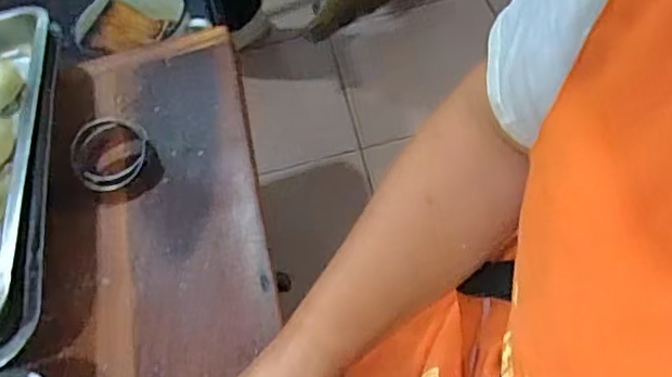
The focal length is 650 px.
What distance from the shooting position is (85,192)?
23.29 inches

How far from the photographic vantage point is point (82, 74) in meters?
0.70

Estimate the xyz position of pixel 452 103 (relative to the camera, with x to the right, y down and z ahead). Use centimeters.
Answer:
(7.3, -5.3, 40.9)

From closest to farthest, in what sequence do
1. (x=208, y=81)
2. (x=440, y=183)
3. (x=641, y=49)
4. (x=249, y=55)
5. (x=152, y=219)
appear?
(x=641, y=49)
(x=440, y=183)
(x=152, y=219)
(x=208, y=81)
(x=249, y=55)

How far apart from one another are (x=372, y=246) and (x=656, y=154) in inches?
8.31

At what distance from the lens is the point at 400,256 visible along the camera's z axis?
391mm

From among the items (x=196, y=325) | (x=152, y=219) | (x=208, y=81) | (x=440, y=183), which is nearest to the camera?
(x=440, y=183)

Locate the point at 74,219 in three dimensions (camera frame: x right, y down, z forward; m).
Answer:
(-0.232, 0.027, 0.579)

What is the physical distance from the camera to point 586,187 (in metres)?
0.24

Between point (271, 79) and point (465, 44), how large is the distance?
19.71 inches

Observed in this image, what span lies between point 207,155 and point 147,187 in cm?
6.2

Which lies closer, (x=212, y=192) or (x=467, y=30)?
(x=212, y=192)

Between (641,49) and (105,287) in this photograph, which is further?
(105,287)

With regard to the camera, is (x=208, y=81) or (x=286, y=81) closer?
(x=208, y=81)

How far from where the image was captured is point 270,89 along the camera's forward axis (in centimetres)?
149.3

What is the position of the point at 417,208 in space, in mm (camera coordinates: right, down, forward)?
(50, 12, 396)

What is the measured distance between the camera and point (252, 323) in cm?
51.5

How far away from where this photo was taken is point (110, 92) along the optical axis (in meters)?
0.68

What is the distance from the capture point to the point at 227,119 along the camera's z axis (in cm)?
63.3

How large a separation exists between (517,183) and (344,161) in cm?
97.0

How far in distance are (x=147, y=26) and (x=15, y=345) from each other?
1.695ft

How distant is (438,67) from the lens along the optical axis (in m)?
1.61

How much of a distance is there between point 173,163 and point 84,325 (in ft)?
0.55
